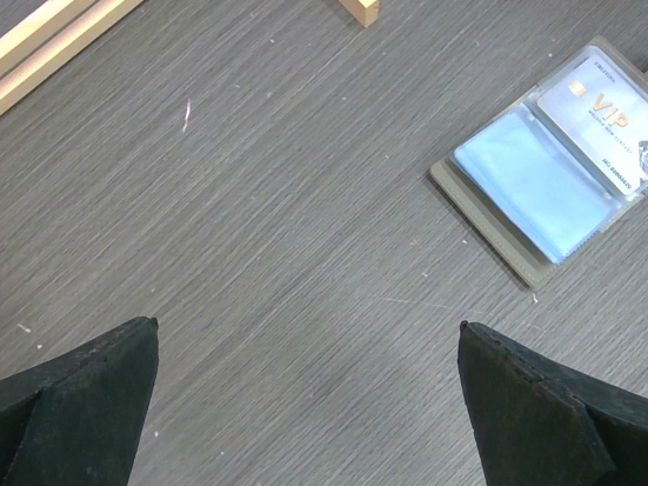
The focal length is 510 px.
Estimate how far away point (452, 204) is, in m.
0.343
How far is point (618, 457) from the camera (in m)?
0.070
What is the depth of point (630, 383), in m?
0.315
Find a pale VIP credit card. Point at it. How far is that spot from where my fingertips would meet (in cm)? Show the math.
Where the fingertips would meet: pixel (306, 327), depth: about 14.9 cm
Pale VIP credit card: pixel (618, 127), depth: about 32.9 cm
Forward = object depth - fingertip depth = 32.9 - 14.9 = 18.0 cm
Right of the fingertips: about 20.0 cm
Down from the fingertips: about -10.9 cm
Straight-line distance = sqrt(forward^2 + right^2 + down^2) = sqrt(18.0^2 + 20.0^2 + (-10.9)^2) = 29.0 cm
